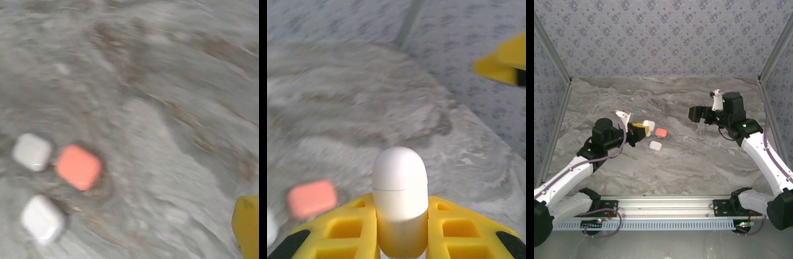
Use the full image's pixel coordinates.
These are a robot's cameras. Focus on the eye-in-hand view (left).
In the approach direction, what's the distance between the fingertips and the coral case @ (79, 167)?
218 mm
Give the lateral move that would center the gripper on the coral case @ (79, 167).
left 10 mm
